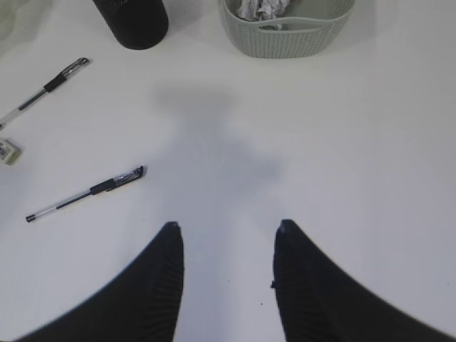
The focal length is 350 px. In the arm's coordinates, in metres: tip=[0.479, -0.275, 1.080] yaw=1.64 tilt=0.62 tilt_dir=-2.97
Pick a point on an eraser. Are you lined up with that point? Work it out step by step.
Eraser: at (11, 156)
Where the gripper would land, going straight down: (240, 225)
Gap right in the image: about -0.287 m
Gap up in the image: about 0.090 m
Image right, in the arm's axes = (cos(yaw), sin(yaw)) = (cos(1.64), sin(1.64)) = (-0.069, 0.998)
Image up, in the arm's axes = (-sin(yaw), cos(yaw)) = (-0.998, -0.069)
Move = gap right * image right + gap up * image up = -0.287 * (-0.069, 0.998) + 0.090 * (-0.998, -0.069) = (-0.070, -0.293) m
Target = tip + move = (0.479, -0.275) + (-0.070, -0.293) = (0.409, -0.568) m
Length of the move = sqrt((-0.070)^2 + (-0.293)^2) = 0.301 m
Lined up (within 0.02 m)? 0.301 >= 0.02, so no
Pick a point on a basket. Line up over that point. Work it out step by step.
Basket: at (312, 23)
Where the gripper would land, going straight down: (240, 225)
Gap right in the image: about 0.082 m
Gap up in the image: about 0.215 m
Image right, in the arm's axes = (cos(yaw), sin(yaw)) = (cos(1.64), sin(1.64)) = (-0.069, 0.998)
Image up, in the arm's axes = (-sin(yaw), cos(yaw)) = (-0.998, -0.069)
Move = gap right * image right + gap up * image up = 0.082 * (-0.069, 0.998) + 0.215 * (-0.998, -0.069) = (-0.220, 0.067) m
Target = tip + move = (0.479, -0.275) + (-0.220, 0.067) = (0.259, -0.208) m
Length of the move = sqrt((-0.220)^2 + 0.067^2) = 0.230 m
Lined up before the move (within 0.02 m)? 0.230 >= 0.02, so no
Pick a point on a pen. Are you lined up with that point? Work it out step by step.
Pen: at (122, 179)
Where the gripper would land, going straight down: (240, 225)
Gap right in the image: about -0.143 m
Gap up in the image: about 0.057 m
Image right, in the arm's axes = (cos(yaw), sin(yaw)) = (cos(1.64), sin(1.64)) = (-0.069, 0.998)
Image up, in the arm's axes = (-sin(yaw), cos(yaw)) = (-0.998, -0.069)
Move = gap right * image right + gap up * image up = -0.143 * (-0.069, 0.998) + 0.057 * (-0.998, -0.069) = (-0.047, -0.147) m
Target = tip + move = (0.479, -0.275) + (-0.047, -0.147) = (0.432, -0.422) m
Length of the move = sqrt((-0.047)^2 + (-0.147)^2) = 0.154 m
Lined up (within 0.02 m)? 0.154 >= 0.02, so no
